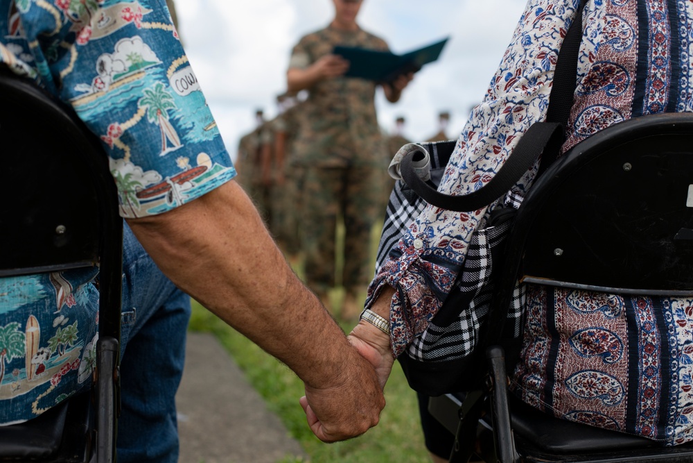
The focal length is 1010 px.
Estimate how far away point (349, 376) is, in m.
2.250
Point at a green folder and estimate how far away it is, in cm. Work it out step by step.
Pixel: (387, 61)
Edges: (335, 54), (439, 55)
Span in the image = √((439 − 335)² + (55 − 54)²) = 104 px
True span ≈ 45.5 cm
Distance = focal length × true span ÷ span in the image = 1010 × 45.5 ÷ 104 = 441.9 cm
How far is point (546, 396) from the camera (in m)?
2.228
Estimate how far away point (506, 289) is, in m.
2.176
